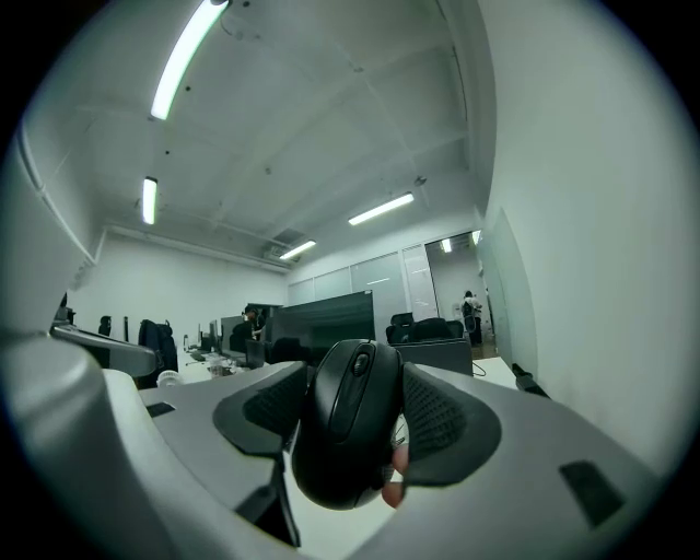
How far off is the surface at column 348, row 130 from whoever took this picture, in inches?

Estimated at 90.1 inches.

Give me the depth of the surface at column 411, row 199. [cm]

That's 285.5 centimeters.

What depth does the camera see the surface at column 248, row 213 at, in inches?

Estimated at 157.2 inches.

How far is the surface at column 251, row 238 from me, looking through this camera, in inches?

199.8 inches from the camera.

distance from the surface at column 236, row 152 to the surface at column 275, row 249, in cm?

338.6 centimeters

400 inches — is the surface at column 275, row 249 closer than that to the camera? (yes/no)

Yes.

